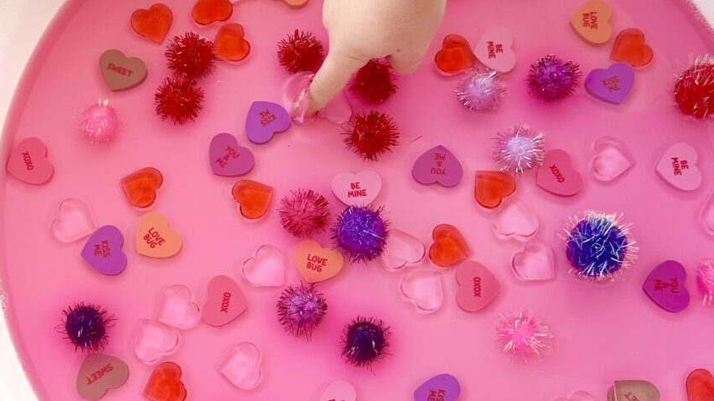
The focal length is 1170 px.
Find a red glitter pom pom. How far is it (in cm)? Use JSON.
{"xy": [370, 133], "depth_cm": 48.0}
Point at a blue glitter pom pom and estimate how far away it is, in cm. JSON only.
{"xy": [360, 233], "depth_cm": 46.9}
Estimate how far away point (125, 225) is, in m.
0.48
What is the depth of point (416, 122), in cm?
49.1
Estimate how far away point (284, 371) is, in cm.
47.3
